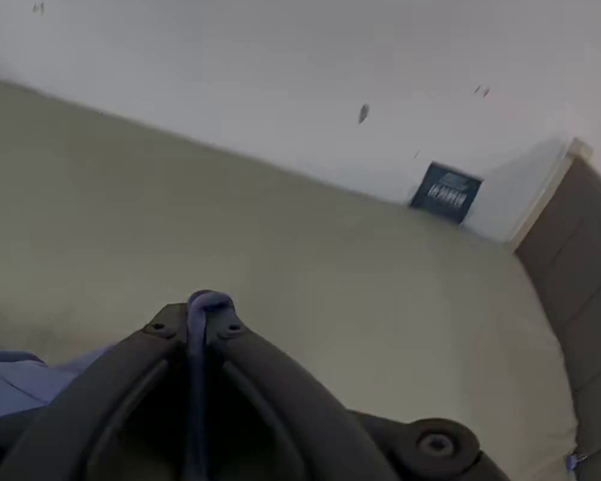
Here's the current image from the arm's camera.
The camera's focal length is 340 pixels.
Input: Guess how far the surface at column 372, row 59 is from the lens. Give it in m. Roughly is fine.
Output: Around 0.70m
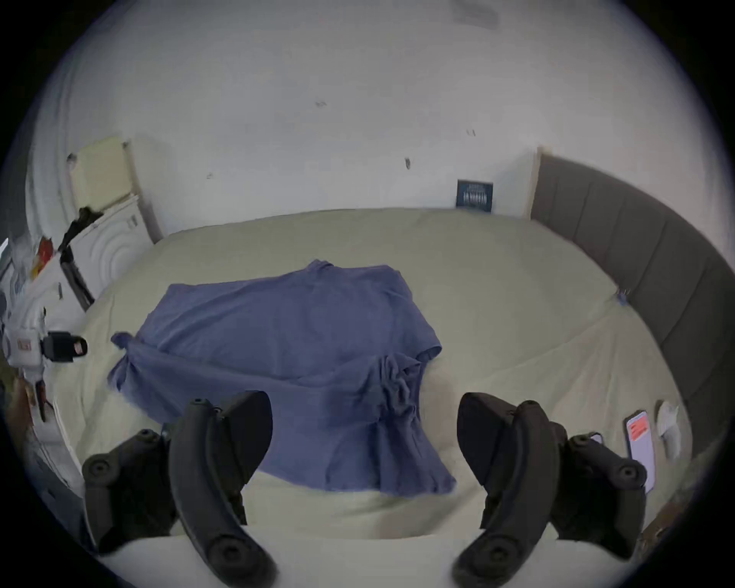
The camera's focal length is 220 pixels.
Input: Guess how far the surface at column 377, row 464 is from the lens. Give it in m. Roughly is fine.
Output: Around 0.18m
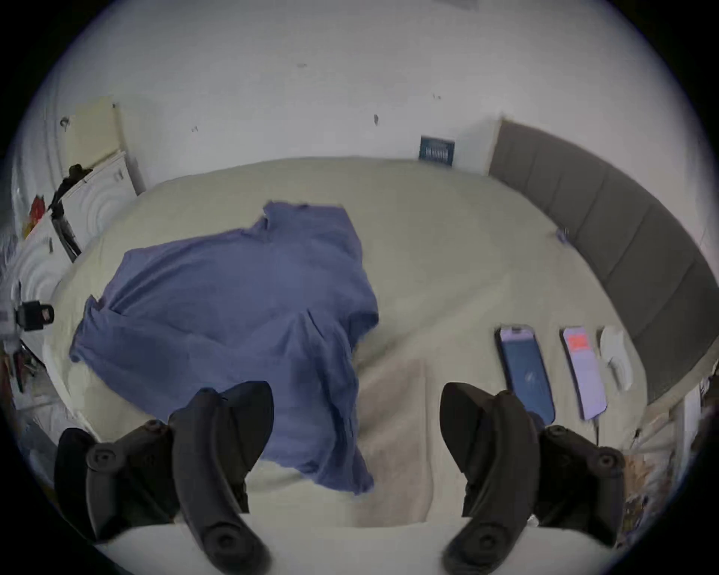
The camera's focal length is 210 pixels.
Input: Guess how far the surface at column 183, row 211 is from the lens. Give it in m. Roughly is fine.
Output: Around 0.50m
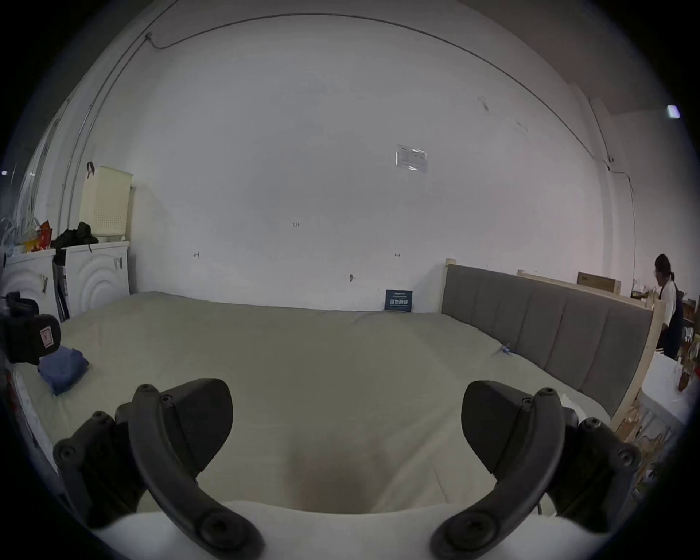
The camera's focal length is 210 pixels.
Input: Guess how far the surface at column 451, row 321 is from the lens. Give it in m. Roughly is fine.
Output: Around 0.98m
